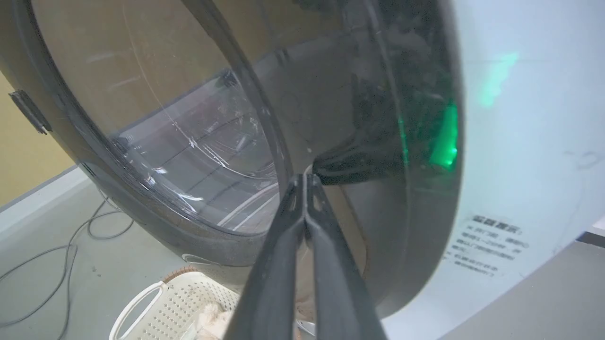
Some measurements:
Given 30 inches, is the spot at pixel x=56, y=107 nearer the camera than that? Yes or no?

yes

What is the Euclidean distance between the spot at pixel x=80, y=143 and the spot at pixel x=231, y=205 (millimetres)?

Looks like 225 millimetres.

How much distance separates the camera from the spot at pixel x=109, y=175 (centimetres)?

33.1 centimetres, roughly.

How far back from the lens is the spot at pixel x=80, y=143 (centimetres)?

Roughly 30.6 centimetres.

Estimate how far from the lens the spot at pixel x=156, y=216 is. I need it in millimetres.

332 millimetres from the camera.

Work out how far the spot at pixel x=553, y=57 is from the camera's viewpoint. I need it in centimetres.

Looks like 7.2 centimetres.

